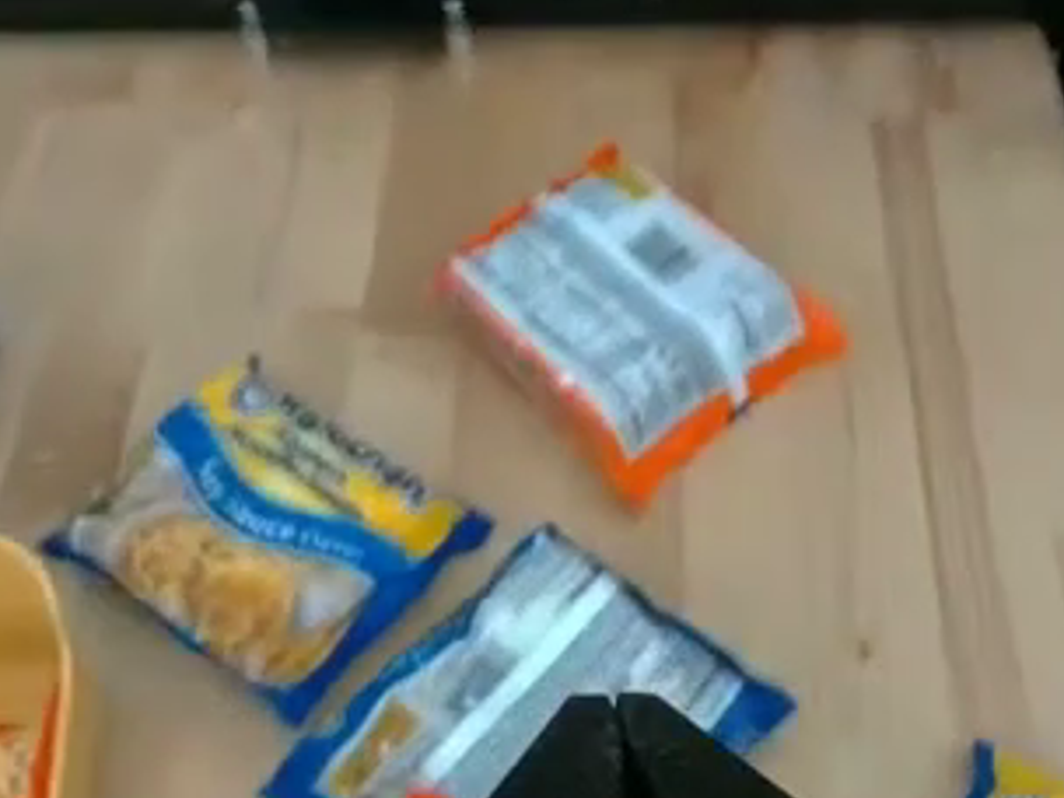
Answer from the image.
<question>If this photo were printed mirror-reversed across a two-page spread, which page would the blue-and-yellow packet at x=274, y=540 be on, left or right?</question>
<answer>Right.</answer>
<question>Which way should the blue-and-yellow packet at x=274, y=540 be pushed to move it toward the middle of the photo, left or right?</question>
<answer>Right.</answer>
